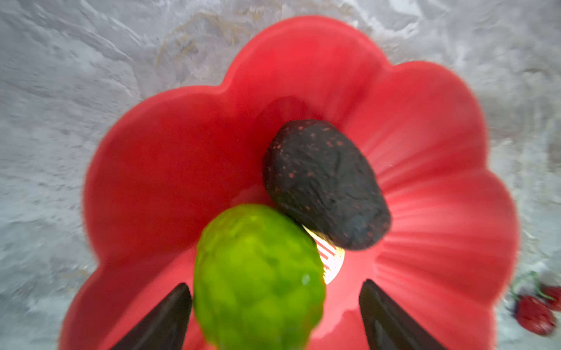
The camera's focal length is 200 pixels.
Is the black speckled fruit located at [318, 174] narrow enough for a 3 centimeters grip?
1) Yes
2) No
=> 2
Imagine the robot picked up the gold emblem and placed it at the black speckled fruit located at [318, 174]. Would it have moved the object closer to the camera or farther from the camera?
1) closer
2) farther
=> 1
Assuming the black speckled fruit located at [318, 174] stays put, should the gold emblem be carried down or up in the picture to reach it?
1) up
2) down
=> 1
